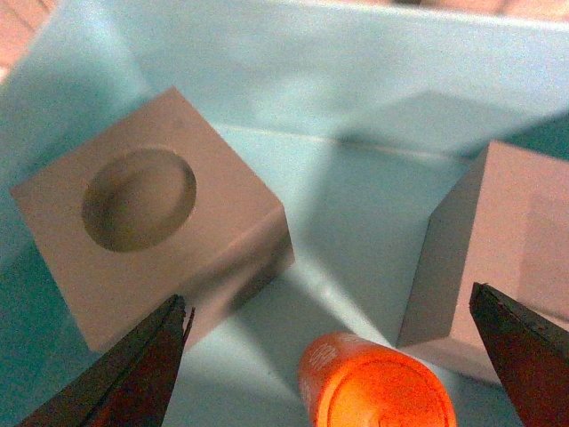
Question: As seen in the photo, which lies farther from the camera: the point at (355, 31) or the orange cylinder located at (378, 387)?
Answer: point at (355, 31)

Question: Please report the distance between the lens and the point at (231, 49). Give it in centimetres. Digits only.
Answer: 20.8

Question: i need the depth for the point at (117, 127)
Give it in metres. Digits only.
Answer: 0.175

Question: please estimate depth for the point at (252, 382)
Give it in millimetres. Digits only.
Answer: 196

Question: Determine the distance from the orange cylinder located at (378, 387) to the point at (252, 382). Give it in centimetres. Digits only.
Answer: 10.3

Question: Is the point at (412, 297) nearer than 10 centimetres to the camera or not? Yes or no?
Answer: No

